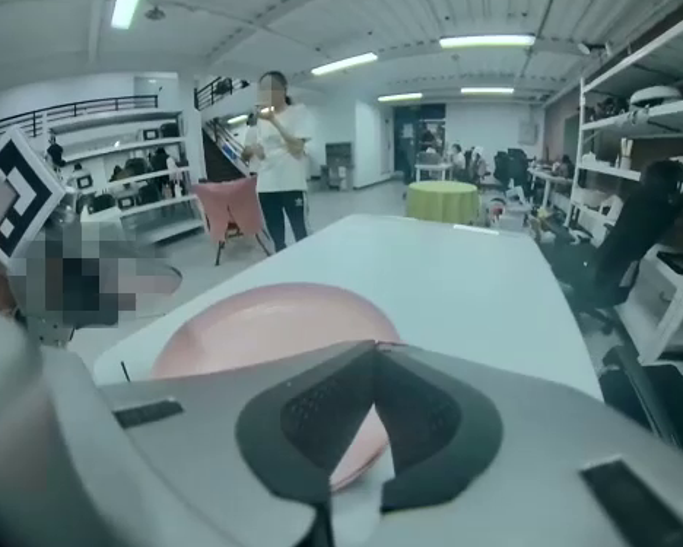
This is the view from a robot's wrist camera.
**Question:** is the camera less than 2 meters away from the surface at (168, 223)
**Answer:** no

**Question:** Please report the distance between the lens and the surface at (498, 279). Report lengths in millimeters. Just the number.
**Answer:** 361

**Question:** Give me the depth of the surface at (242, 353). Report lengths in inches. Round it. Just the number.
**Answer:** 11

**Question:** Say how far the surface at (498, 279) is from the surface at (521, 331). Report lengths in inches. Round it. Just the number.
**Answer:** 6

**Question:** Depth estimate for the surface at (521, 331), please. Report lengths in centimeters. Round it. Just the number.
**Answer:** 25

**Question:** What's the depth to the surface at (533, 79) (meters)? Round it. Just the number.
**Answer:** 2.53

